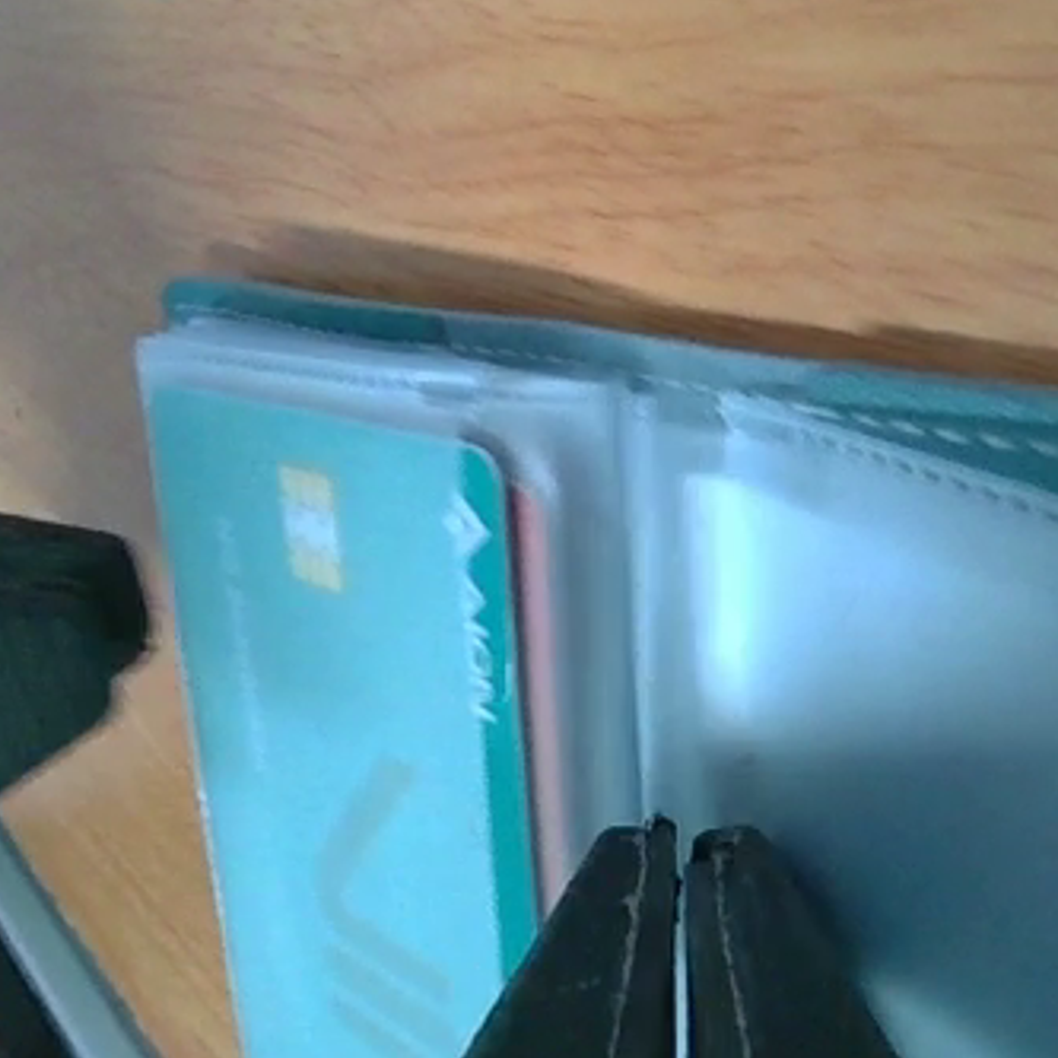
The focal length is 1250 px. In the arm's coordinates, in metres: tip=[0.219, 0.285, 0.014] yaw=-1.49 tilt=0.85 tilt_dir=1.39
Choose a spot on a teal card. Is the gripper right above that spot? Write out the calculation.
Teal card: at (341, 554)
Where the gripper would land: (682, 894)
Error right in the picture ≈ -0.032 m
Error up in the picture ≈ 0.022 m
Picture right, in the arm's axes = (cos(yaw), sin(yaw)) = (cos(-1.49), sin(-1.49)) = (0.081, -0.997)
Picture up, in the arm's axes = (-sin(yaw), cos(yaw)) = (0.997, 0.081)
Move = error right × picture right + error up × picture up = -0.032 × (0.081, -0.997) + 0.022 × (0.997, 0.081) = (0.019, 0.034) m
New position = tip + move = (0.219, 0.285) + (0.019, 0.034) = (0.238, 0.319) m
Distance to move = √(0.019² + 0.034²) = 0.039 m
Lined up (within 0.02 m)? 0.039 ≥ 0.02, so no
